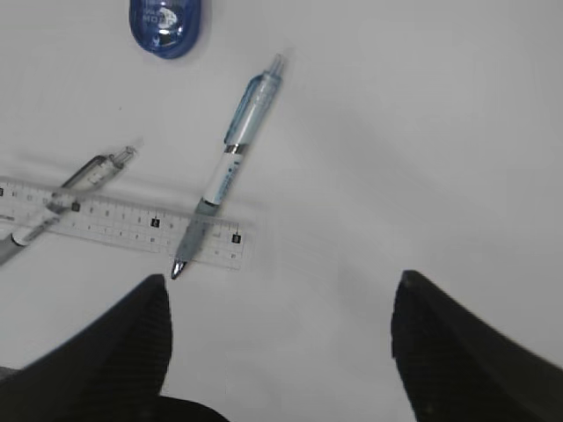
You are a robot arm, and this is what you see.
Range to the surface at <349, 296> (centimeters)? ~26.9 centimeters
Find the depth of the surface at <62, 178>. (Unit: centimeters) ~27.7 centimeters
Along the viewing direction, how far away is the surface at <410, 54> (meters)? ~0.244 meters
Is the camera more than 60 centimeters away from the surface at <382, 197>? nope
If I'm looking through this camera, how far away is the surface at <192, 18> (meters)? ~0.239 meters
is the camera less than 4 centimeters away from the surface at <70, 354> nope
